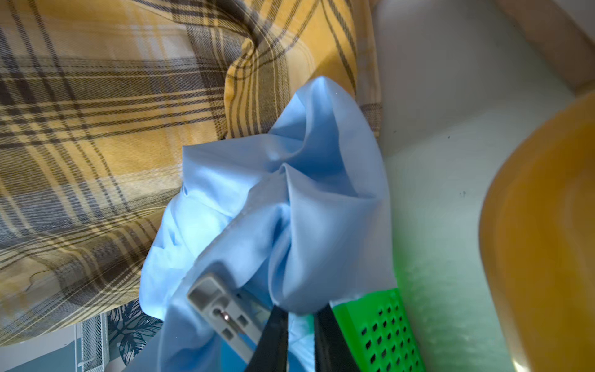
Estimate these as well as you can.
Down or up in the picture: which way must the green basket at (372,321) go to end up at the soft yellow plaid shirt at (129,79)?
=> Up
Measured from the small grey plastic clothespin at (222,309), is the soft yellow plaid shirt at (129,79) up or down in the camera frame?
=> Up
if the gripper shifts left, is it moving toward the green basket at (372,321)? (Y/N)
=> N
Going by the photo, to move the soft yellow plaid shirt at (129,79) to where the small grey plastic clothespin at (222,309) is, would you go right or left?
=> Right
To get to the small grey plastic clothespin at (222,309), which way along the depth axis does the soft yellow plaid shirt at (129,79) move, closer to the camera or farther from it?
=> Closer
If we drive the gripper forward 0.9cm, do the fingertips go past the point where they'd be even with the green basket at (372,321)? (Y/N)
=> N
